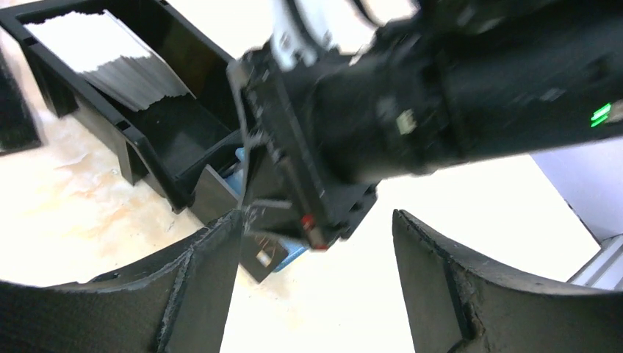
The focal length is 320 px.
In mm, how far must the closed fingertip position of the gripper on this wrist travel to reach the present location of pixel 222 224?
46

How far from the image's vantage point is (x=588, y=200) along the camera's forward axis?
568mm

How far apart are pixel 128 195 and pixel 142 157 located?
7.1 cm

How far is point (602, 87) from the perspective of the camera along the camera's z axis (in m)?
0.09

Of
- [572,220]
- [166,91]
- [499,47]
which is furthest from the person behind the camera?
[572,220]

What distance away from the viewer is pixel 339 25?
0.53 meters

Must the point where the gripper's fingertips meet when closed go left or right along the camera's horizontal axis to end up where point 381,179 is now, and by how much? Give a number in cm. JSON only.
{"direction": "right", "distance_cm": 3.0}

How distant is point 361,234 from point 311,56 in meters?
0.23

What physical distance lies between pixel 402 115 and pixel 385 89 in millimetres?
12

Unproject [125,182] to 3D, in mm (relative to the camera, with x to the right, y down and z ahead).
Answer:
(-165, 5, 271)

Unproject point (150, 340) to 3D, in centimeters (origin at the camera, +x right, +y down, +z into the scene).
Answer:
(-3.6, 3.5, 6.7)

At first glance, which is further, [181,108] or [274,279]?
[181,108]

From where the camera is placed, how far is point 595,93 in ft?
0.29

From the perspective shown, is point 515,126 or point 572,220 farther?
point 572,220

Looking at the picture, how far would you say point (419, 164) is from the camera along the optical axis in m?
0.13

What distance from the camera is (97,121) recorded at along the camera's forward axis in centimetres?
25.1

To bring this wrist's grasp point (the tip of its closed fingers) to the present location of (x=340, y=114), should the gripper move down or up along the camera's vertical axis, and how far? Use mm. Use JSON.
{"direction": "up", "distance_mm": 45}

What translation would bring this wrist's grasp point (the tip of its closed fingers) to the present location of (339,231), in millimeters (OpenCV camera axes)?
(11, 7, 1)

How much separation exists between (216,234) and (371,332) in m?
0.23

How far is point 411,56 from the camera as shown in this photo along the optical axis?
0.11 metres

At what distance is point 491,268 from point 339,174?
0.08 m

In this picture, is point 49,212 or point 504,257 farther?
point 504,257

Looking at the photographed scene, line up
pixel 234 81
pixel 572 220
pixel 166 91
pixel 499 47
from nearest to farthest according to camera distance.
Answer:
pixel 499 47 < pixel 234 81 < pixel 166 91 < pixel 572 220

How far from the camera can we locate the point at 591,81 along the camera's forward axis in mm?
87

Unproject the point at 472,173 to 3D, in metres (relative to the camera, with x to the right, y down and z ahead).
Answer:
(0.233, -0.005, 0.471)

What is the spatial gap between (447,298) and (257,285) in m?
0.21

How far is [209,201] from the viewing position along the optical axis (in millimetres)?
250
